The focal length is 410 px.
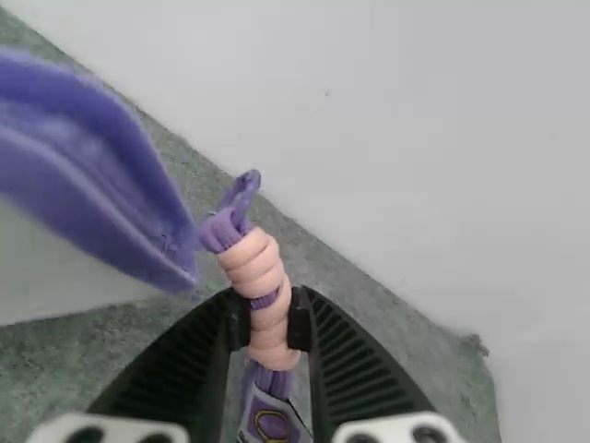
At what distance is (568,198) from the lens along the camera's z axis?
402 mm

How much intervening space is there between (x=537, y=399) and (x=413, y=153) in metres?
0.330

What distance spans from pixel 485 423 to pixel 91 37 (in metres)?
0.557

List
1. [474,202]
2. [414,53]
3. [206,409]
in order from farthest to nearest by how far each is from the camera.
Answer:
1. [474,202]
2. [414,53]
3. [206,409]

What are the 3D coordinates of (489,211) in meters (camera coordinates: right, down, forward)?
(0.190, -0.011, 0.426)

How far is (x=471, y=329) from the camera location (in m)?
0.548

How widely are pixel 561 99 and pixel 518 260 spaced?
0.617 feet

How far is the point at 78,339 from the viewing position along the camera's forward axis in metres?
0.248

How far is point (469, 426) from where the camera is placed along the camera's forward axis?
0.449 m

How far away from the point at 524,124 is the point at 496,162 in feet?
0.137

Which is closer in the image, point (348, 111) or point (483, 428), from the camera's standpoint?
point (348, 111)

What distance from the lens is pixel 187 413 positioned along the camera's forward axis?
0.079m

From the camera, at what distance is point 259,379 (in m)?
0.128

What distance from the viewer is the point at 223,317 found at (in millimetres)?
111

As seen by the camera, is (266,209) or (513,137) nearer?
(513,137)

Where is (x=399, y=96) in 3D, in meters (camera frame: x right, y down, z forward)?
(0.083, -0.109, 0.360)

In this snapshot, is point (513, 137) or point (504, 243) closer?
point (513, 137)

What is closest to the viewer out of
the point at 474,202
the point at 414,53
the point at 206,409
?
the point at 206,409

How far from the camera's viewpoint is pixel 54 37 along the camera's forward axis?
35.4 cm

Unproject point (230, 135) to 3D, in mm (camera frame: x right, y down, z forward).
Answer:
(-71, -84, 399)

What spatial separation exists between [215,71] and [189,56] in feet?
0.078

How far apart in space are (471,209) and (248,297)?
36.5 centimetres

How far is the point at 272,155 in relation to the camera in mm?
410
